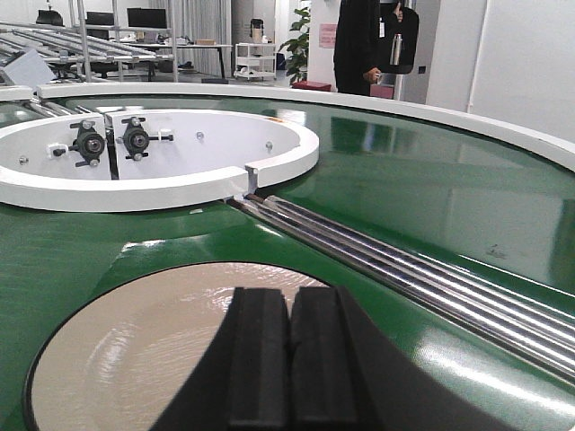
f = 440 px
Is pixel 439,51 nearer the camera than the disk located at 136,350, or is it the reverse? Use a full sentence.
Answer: Of pixel 439,51 and the disk located at 136,350, the shallower in depth is the disk located at 136,350.
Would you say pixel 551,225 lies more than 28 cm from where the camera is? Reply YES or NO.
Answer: YES
